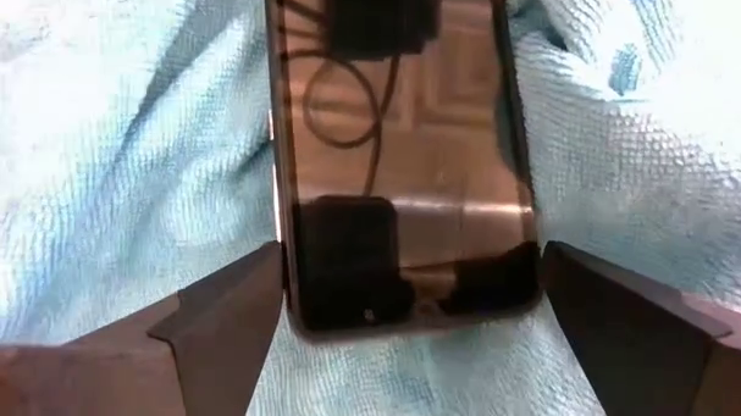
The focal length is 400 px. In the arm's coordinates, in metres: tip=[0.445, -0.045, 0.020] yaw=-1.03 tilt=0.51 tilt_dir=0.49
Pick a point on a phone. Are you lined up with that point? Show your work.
Phone: pixel (405, 214)
Where the gripper would land: (428, 265)
Error right in the picture ≈ -0.007 m
Error up in the picture ≈ 0.014 m
Picture right, in the arm's axes = (cos(yaw), sin(yaw)) = (cos(-1.03), sin(-1.03)) = (0.515, -0.857)
Picture up, in the arm's axes = (-sin(yaw), cos(yaw)) = (0.857, 0.515)
Move = error right · picture right + error up · picture up = -0.007 · (0.515, -0.857) + 0.014 · (0.857, 0.515) = (0.008, 0.013) m
New position = tip + move = (0.445, -0.045) + (0.008, 0.013) = (0.453, -0.032) m
Length of the move = √(0.008² + 0.013²) = 0.015 m
Lined up (within 0.02 m)? 0.015 < 0.02, so yes
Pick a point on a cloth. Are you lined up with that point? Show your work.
Cloth: pixel (137, 155)
Where the gripper would land: (428, 265)
Error right in the picture ≈ -0.083 m
Error up in the picture ≈ 0.030 m
Picture right, in the arm's axes = (cos(yaw), sin(yaw)) = (cos(-1.03), sin(-1.03)) = (0.515, -0.857)
Picture up, in the arm's axes = (-sin(yaw), cos(yaw)) = (0.857, 0.515)
Move = error right · picture right + error up · picture up = -0.083 · (0.515, -0.857) + 0.030 · (0.857, 0.515) = (-0.017, 0.087) m
New position = tip + move = (0.445, -0.045) + (-0.017, 0.087) = (0.428, 0.042) m
Length of the move = √((-0.017)² + 0.087²) = 0.089 m
Lined up (within 0.02 m)? 0.089 ≥ 0.02, so no
